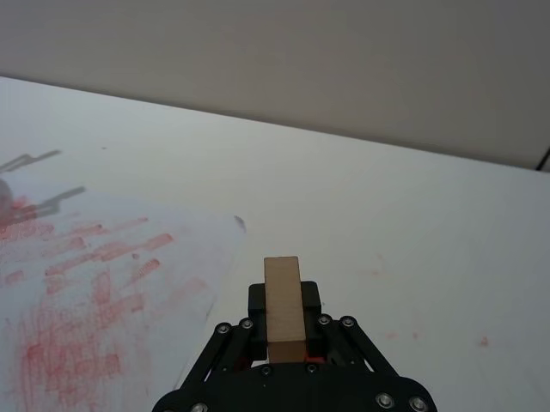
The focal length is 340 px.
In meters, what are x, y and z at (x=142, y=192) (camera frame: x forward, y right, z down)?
(0.320, -0.125, -0.013)

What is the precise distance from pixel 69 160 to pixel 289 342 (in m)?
0.323

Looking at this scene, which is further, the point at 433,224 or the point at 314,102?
the point at 314,102

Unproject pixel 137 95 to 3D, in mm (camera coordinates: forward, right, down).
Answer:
(470, -192, -155)

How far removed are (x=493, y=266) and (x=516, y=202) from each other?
8.0 cm

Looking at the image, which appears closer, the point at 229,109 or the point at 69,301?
the point at 69,301

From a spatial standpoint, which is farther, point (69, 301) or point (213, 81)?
point (213, 81)

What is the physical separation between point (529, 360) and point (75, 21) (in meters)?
0.571

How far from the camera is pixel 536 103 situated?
30.7 centimetres

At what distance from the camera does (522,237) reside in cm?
27.6

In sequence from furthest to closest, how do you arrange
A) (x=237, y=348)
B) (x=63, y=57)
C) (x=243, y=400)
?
(x=63, y=57) > (x=237, y=348) > (x=243, y=400)

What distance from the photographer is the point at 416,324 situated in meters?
0.228

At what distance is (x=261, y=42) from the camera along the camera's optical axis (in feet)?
1.186

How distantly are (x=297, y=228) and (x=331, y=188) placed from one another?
59 millimetres

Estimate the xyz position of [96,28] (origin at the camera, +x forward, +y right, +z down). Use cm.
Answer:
(42.1, -22.3, -22.4)

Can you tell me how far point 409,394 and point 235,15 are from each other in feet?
1.212

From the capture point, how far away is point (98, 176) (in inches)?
13.24

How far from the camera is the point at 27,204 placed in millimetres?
306

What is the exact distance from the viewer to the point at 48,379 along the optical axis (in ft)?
0.658

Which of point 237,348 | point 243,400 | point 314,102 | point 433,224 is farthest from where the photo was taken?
point 314,102

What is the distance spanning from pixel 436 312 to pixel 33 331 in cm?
27.3

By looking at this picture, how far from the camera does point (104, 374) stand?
20.3cm

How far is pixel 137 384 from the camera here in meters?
0.200
